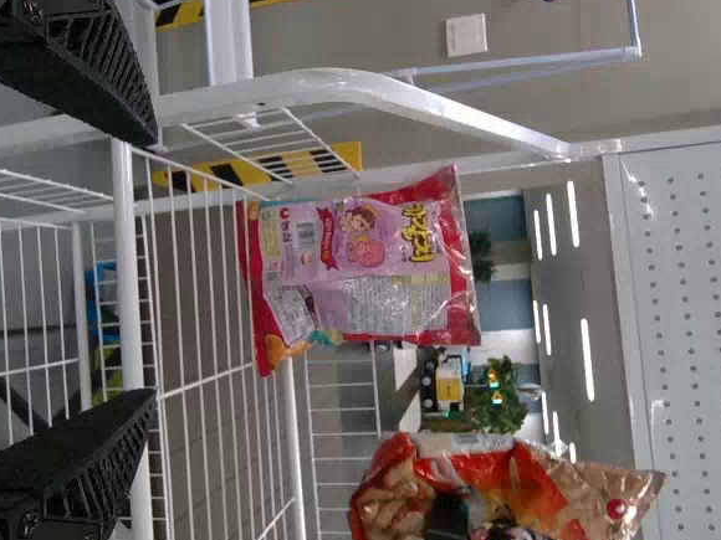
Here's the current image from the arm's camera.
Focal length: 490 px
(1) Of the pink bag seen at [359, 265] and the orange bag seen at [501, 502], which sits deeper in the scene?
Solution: the pink bag
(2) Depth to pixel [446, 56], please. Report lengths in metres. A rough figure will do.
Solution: 1.49 m
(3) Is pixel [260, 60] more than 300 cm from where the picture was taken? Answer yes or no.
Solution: no
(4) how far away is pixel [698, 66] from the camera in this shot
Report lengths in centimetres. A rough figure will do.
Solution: 133 cm
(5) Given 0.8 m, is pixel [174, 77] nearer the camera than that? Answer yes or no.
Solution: no
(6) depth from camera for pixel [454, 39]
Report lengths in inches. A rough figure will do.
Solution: 58 in
